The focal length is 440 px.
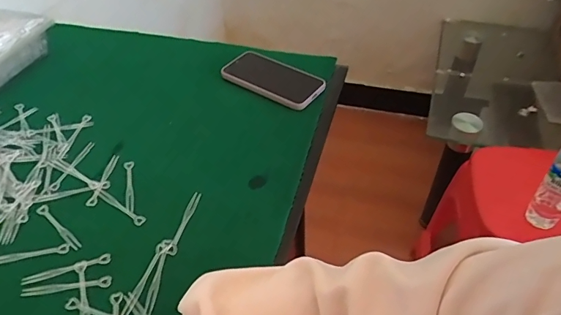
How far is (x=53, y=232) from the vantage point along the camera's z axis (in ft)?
1.651

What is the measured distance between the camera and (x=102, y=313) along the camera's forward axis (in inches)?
17.01

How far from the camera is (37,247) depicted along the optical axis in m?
0.491

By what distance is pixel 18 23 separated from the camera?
2.313 ft

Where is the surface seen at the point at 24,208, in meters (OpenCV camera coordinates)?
(-0.298, 0.060, 0.527)

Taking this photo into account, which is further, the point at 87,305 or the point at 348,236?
the point at 348,236

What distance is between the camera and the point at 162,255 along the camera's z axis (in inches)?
18.58

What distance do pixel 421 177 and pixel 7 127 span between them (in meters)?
1.203

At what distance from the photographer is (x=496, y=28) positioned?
1365mm

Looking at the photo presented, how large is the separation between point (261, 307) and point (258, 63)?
0.426 m

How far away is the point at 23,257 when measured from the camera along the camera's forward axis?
48.1 cm

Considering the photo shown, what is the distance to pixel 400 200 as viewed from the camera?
1.437 meters

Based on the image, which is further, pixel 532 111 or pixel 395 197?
pixel 395 197

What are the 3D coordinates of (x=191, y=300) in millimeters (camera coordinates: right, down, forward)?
(-73, 118, 364)

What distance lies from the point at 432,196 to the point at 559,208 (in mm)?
426

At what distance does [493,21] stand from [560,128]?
0.528 meters

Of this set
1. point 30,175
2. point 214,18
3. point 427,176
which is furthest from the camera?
point 214,18

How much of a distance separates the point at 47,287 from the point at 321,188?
41.56 inches

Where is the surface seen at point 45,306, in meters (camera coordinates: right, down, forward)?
(-0.230, 0.147, 0.441)

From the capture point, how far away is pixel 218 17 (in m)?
1.651

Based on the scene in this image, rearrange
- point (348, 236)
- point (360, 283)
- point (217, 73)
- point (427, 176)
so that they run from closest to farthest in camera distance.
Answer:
point (360, 283) < point (217, 73) < point (348, 236) < point (427, 176)

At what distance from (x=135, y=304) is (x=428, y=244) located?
960 millimetres

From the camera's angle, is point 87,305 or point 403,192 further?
point 403,192
